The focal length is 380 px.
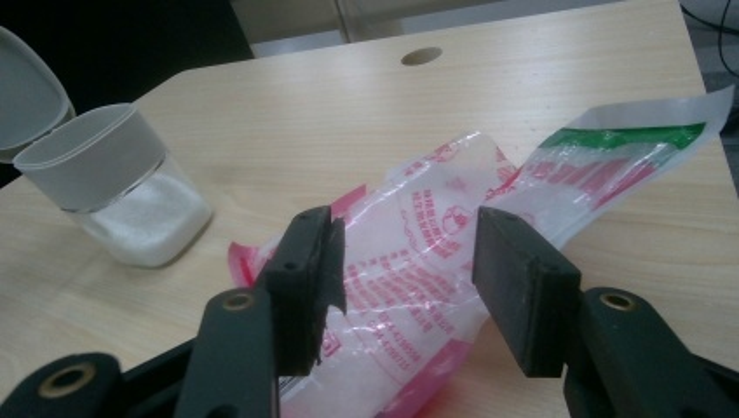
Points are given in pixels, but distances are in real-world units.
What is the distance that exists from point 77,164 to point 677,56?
442 millimetres

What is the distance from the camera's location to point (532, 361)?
74 millimetres

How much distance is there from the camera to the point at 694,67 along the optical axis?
0.935 feet

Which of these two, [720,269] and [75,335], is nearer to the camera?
[720,269]

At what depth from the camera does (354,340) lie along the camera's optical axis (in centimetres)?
14.3

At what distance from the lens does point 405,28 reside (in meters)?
1.966

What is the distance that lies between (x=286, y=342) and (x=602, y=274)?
0.563 ft

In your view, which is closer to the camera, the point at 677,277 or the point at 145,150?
the point at 677,277

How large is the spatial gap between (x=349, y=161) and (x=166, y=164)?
142 millimetres

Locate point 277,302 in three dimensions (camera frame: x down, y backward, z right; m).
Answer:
(0.018, -0.072, -0.017)

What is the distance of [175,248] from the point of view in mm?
291

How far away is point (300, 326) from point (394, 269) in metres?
0.094

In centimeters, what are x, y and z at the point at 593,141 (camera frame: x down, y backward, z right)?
(-2.8, -15.8, 9.4)

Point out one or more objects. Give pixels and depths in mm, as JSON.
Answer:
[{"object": "bag", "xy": [436, 253], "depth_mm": 165}]

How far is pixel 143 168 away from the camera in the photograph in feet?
0.859

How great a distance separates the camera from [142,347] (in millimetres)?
237

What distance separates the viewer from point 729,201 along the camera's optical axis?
7.66 inches

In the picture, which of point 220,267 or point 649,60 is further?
point 649,60
